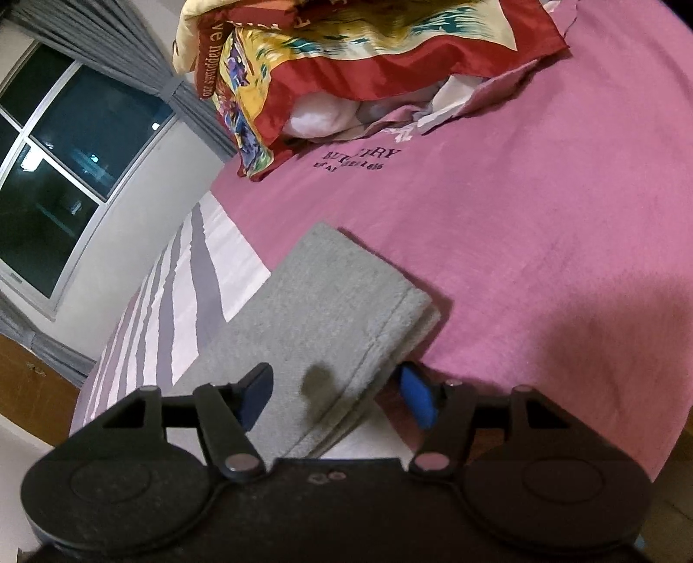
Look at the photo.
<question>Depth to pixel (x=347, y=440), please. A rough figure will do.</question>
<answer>13 centimeters</answer>
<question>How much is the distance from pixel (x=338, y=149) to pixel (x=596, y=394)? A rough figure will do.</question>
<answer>38 centimeters</answer>
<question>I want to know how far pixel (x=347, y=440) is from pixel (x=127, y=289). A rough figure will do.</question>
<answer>213 centimeters</answer>
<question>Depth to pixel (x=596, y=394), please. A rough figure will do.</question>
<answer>8 centimeters</answer>
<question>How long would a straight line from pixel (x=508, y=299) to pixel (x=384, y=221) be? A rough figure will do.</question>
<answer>12 centimeters</answer>
